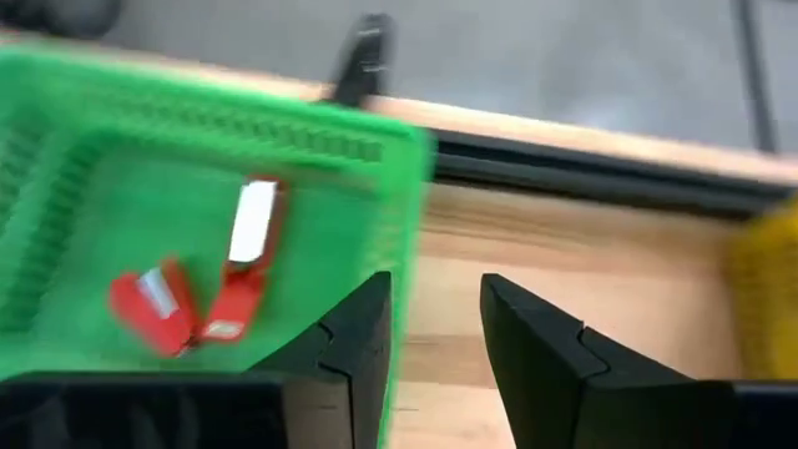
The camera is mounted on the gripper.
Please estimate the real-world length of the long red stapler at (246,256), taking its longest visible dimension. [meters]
0.069 m

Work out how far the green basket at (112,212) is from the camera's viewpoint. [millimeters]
174 mm

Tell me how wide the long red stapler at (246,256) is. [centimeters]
1.7 cm

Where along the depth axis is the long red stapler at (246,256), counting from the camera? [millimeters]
164 mm

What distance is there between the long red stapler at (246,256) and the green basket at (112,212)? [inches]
2.6 in

